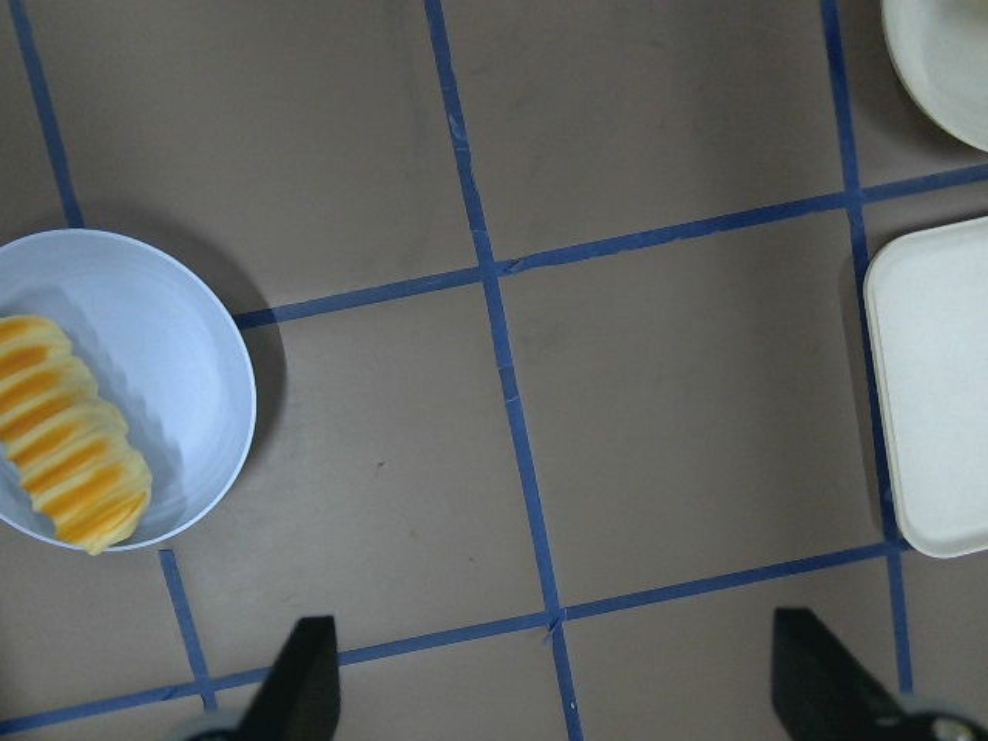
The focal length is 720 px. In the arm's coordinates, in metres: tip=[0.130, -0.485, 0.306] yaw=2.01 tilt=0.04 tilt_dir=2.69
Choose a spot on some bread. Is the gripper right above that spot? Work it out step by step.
Bread: at (62, 451)
Going straight down, the gripper lands at: (503, 416)
Offset right in the image ≈ -0.261 m
Offset up in the image ≈ -0.008 m
Image right, in the arm's axes = (cos(yaw), sin(yaw)) = (cos(2.01), sin(2.01)) = (-0.425, 0.905)
Image up, in the arm's axes = (-sin(yaw), cos(yaw)) = (-0.905, -0.425)
Move = offset right × image right + offset up × image up = -0.261 × (-0.425, 0.905) + (-0.008) × (-0.905, -0.425) = (0.118, -0.233) m
Goal = tip + move = (0.130, -0.485) + (0.118, -0.233) = (0.248, -0.718) m
Distance to move = √(0.118² + (-0.233)²) = 0.261 m
Lined up (within 0.02 m)? 0.261 ≥ 0.02, so no
